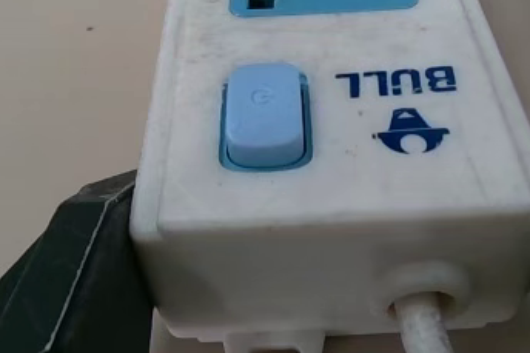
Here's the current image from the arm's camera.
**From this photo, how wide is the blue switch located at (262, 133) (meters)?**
0.011m.

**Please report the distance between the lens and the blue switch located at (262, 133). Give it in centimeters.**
8.1cm.

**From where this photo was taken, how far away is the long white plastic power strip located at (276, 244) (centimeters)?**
7.7cm.

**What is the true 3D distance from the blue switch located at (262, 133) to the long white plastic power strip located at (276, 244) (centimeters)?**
1.5cm.

